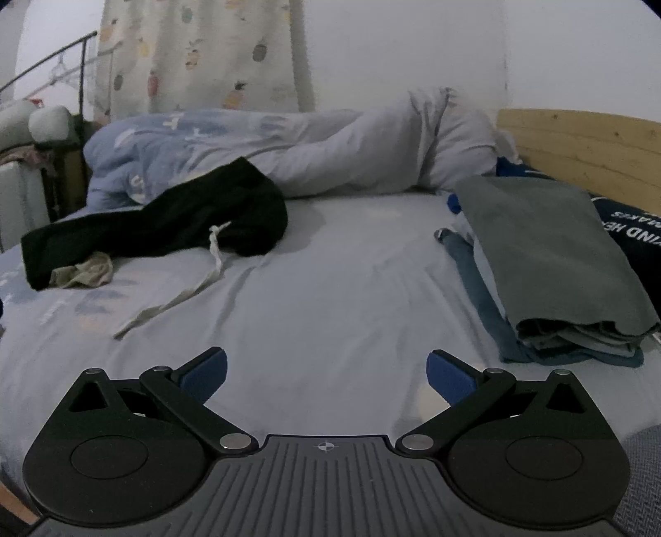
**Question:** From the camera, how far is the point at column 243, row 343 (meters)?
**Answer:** The point at column 243, row 343 sits about 0.289 m away.

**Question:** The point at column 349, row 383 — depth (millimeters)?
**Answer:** 245 mm.

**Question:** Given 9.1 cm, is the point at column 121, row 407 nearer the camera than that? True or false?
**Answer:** true

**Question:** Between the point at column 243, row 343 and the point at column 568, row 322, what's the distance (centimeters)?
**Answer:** Close to 30.9 cm.

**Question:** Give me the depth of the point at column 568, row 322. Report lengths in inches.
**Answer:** Maybe 8.7 in.

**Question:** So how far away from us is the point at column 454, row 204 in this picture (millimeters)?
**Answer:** Roughly 765 mm from the viewpoint.

